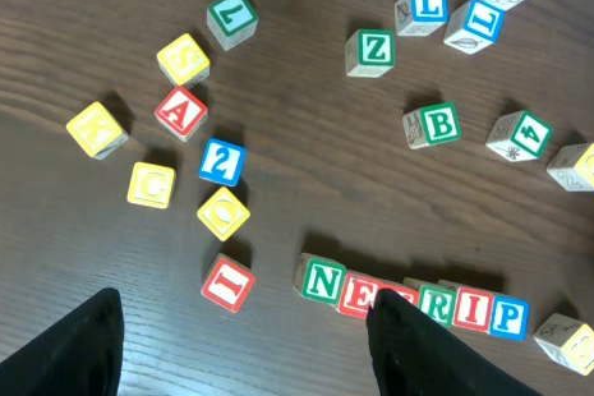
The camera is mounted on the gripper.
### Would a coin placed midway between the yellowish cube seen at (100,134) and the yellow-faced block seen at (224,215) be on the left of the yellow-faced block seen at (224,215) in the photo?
yes

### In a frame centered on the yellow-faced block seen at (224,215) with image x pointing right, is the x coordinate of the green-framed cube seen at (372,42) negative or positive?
positive

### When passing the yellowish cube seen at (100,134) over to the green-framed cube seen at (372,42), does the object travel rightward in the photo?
yes

